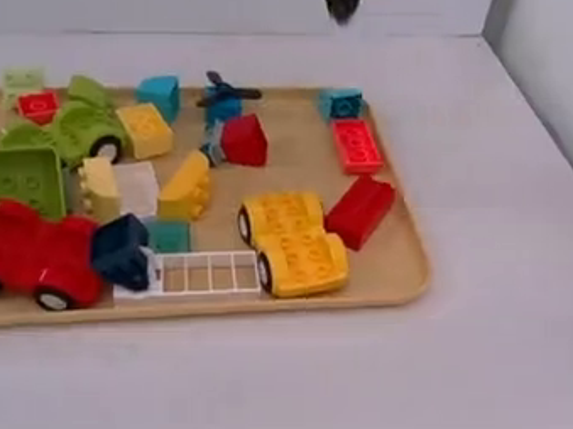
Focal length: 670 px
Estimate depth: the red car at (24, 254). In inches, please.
That's 16.8in.

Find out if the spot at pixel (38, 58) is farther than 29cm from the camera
yep

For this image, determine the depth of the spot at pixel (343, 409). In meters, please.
Approximately 0.398m.

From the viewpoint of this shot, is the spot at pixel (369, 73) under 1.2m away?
yep

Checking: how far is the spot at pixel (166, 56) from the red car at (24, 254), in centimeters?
I'd say 33.1cm.

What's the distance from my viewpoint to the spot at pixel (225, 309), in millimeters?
The spot at pixel (225, 309) sits about 442mm away.

